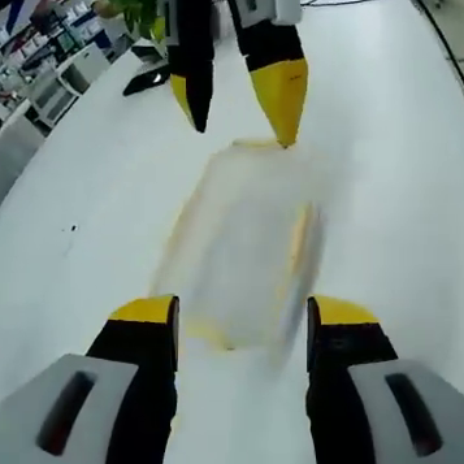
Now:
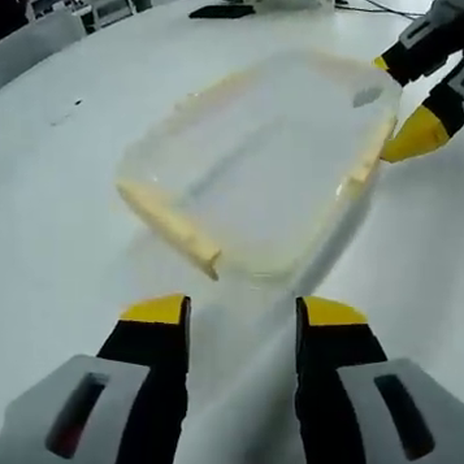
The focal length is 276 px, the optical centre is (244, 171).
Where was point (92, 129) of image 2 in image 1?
[98, 247]
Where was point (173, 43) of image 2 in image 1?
[122, 132]
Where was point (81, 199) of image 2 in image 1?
hidden
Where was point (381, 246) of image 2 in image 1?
[339, 264]
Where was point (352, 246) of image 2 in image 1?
[318, 272]
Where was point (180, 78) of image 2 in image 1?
[144, 173]
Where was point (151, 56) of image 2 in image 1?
[110, 154]
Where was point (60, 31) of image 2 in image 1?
[17, 148]
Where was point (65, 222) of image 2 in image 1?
hidden
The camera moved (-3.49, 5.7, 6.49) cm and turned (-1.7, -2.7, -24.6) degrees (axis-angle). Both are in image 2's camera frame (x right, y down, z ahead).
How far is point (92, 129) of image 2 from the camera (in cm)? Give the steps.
In image 1: (98, 247)
Lens distortion: too large to triangulate
Depth ≈ 29.6 cm
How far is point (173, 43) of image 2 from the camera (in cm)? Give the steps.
In image 1: (122, 132)
Lens distortion: too large to triangulate
Depth ≈ 48.4 cm
